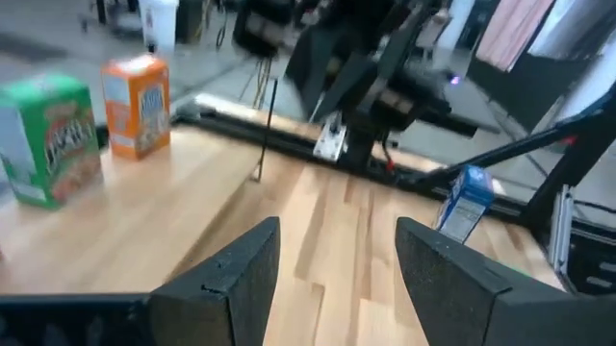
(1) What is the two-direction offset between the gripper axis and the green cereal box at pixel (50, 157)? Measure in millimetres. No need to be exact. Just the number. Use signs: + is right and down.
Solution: [-267, 31]
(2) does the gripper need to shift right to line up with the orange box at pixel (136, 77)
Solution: No.
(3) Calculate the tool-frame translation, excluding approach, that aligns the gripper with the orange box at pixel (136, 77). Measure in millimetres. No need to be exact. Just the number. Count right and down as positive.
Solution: [-224, -40]
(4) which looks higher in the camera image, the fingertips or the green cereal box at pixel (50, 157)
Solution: The green cereal box at pixel (50, 157).
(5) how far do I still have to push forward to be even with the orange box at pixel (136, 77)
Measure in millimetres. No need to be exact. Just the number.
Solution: 298
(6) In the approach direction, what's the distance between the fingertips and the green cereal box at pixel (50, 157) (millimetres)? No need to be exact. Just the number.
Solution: 194
